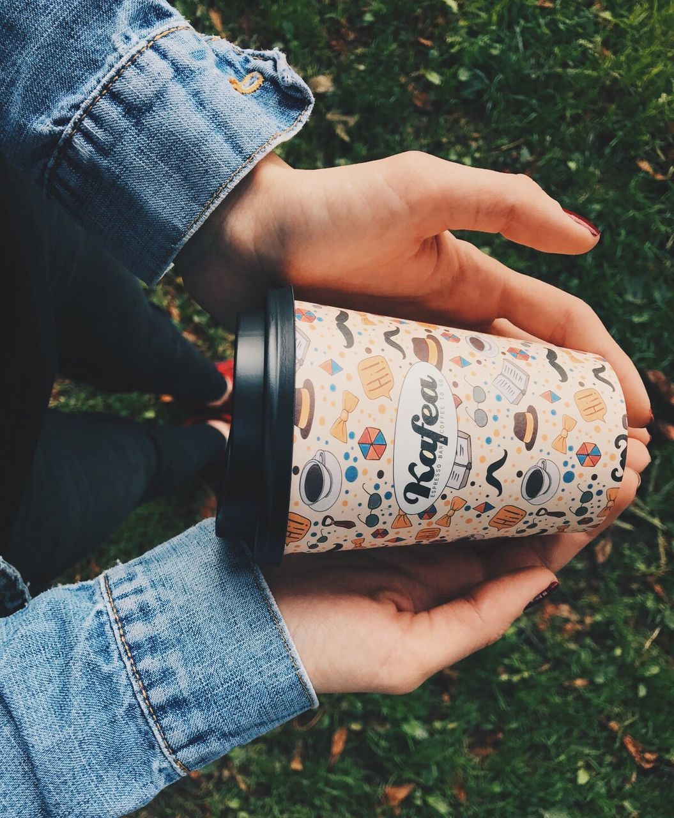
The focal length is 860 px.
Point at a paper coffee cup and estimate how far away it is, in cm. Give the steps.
Location: (410, 434)
Opposite edges: (233, 428), (626, 441)
Size in the image = sqrt((626 - 233)**2 + (441 - 428)**2) = 393 px
Physical size ~ 13.4 cm
Distance from the camera = focal length * physical size / size in the image = 860 * 13.4 / 393 = 29.3 cm
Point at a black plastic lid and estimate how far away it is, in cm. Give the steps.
Location: (262, 429)
Opposite edges: (257, 561), (271, 291)
Size in the image = sqrt((271 - 257)**2 + (561 - 291)**2) = 270 px
Physical size ~ 8.9 cm
Distance from the camera = focal length * physical size / size in the image = 860 * 8.9 / 270 = 28.3 cm
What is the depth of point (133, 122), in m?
0.297
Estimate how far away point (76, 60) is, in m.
0.290
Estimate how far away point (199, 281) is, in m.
0.351
